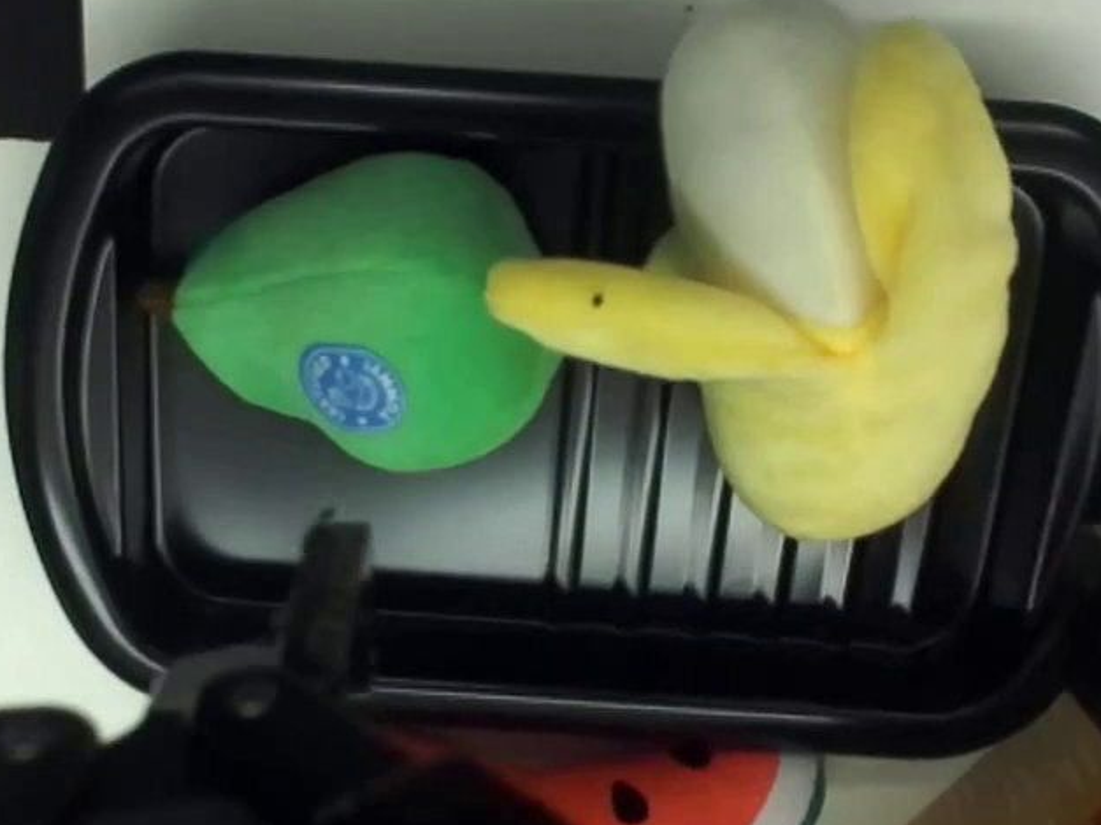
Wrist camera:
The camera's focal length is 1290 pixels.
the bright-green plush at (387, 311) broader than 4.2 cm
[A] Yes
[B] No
A

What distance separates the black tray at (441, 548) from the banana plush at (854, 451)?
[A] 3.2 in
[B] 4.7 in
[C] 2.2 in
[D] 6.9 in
B

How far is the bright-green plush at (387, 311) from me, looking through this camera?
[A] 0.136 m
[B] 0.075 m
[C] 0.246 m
C

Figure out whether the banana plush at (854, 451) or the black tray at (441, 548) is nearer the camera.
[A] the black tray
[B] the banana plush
B

